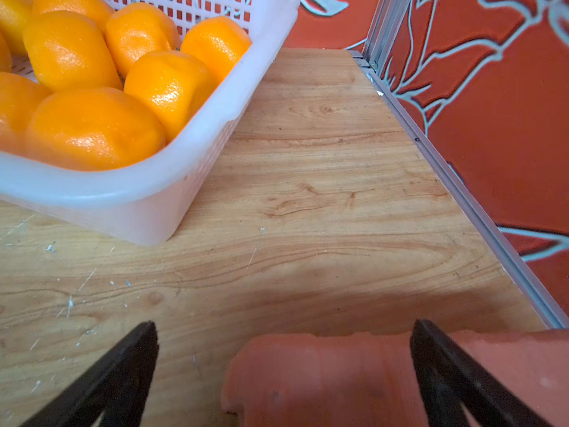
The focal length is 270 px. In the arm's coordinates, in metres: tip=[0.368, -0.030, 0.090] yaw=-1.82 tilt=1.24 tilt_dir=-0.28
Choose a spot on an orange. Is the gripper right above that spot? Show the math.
Orange: pixel (92, 129)
Going straight down, the gripper lands at: (281, 352)
Error right in the picture ≈ -0.109 m
Error up in the picture ≈ 0.092 m
Picture right, in the arm's axes = (cos(yaw), sin(yaw)) = (cos(-1.82), sin(-1.82)) = (-0.247, -0.969)
Picture up, in the arm's axes = (-sin(yaw), cos(yaw)) = (0.969, -0.247)
Move = error right × picture right + error up × picture up = -0.109 × (-0.247, -0.969) + 0.092 × (0.969, -0.247) = (0.116, 0.083) m
Target = tip + move = (0.368, -0.030) + (0.116, 0.083) = (0.484, 0.053) m
Length of the move = √(0.116² + 0.083²) = 0.143 m
Lined up (within 0.02 m)? 0.143 ≥ 0.02, so no
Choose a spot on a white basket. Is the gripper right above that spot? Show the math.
White basket: pixel (38, 186)
Going straight down, the gripper lands at: (281, 352)
Error right in the picture ≈ -0.082 m
Error up in the picture ≈ 0.028 m
Picture right, in the arm's axes = (cos(yaw), sin(yaw)) = (cos(-1.82), sin(-1.82)) = (-0.247, -0.969)
Picture up, in the arm's axes = (-sin(yaw), cos(yaw)) = (0.969, -0.247)
Move = error right × picture right + error up × picture up = -0.082 × (-0.247, -0.969) + 0.028 × (0.969, -0.247) = (0.047, 0.073) m
Target = tip + move = (0.368, -0.030) + (0.047, 0.073) = (0.415, 0.043) m
Length of the move = √(0.047² + 0.073²) = 0.087 m
Lined up (within 0.02 m)? 0.087 ≥ 0.02, so no
